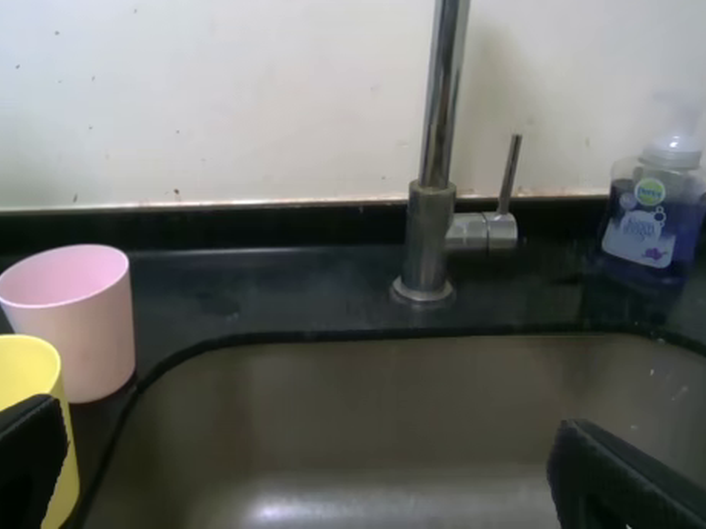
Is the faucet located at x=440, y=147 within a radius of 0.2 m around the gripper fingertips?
nope

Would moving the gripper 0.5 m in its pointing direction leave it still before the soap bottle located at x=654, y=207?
nope

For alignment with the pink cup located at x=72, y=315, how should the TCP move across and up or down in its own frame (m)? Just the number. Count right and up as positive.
[-0.138, -0.088]

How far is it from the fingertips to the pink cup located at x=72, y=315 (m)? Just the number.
0.232

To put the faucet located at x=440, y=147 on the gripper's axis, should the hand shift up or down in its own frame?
down

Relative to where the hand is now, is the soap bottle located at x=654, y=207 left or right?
right

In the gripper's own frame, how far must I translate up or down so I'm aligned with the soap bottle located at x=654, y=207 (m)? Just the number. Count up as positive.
-0.080

